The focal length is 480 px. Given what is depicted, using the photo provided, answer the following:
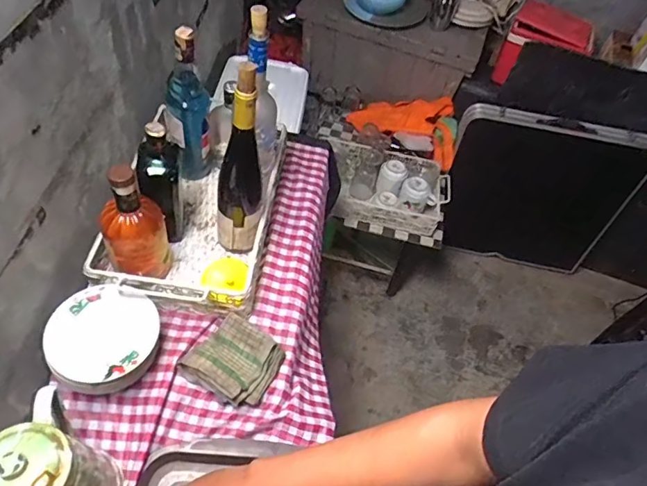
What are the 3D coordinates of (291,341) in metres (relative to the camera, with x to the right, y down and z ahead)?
(-0.053, 0.160, 0.786)

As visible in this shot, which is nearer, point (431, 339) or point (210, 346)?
point (210, 346)

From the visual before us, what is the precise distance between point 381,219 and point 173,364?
852 mm

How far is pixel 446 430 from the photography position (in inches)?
16.46

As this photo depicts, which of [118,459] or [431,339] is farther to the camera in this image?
[431,339]

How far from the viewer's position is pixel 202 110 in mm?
858

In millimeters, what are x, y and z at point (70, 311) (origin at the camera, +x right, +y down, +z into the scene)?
(-366, 99, 699)

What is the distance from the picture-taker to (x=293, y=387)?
2.499 feet

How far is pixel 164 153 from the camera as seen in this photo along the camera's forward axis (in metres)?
0.756

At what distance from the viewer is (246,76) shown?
1.964 ft

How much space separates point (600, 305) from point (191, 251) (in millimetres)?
1765

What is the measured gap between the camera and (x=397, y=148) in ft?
5.023

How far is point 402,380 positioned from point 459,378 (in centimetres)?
20.4

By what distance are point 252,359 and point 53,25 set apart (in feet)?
1.717

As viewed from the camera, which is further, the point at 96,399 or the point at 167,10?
the point at 167,10

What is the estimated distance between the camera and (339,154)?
4.889 ft

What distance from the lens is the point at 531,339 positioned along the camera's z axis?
1802 millimetres

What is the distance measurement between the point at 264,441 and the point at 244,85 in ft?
1.635

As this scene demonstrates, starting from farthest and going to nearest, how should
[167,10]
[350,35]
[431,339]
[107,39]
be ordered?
[431,339] → [350,35] → [167,10] → [107,39]

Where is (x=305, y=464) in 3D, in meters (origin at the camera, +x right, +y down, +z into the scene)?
(-0.018, 0.224, 0.490)

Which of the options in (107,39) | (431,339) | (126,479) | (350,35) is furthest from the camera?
(431,339)

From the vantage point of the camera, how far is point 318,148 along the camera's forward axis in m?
1.058

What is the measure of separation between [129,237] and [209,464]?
344 millimetres
